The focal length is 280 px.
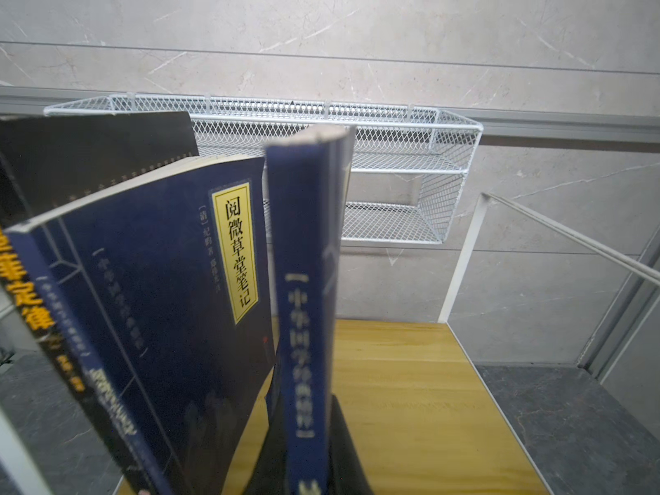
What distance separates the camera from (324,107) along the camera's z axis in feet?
1.20

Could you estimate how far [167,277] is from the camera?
5.28 inches

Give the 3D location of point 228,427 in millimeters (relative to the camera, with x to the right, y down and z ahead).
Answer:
(-73, 120, 194)

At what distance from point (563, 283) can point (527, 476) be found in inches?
17.78

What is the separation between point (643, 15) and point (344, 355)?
54.3 cm

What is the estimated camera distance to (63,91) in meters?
0.34

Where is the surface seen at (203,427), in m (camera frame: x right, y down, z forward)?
(-0.078, 0.104, 0.166)

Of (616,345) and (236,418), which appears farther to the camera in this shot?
(616,345)

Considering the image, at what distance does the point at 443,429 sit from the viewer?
0.760 ft

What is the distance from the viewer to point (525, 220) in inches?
19.15

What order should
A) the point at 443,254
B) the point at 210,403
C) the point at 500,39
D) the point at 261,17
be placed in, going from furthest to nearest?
the point at 443,254 > the point at 500,39 > the point at 261,17 > the point at 210,403

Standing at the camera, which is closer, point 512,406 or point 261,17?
point 261,17

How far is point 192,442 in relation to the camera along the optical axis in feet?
0.51

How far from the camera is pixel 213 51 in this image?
34.8cm

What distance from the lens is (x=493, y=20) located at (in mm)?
363

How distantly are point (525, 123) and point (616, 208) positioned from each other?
24.3cm

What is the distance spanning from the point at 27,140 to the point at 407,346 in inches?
12.50

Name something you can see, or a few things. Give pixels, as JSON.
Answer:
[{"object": "navy book", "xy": [305, 300]}]
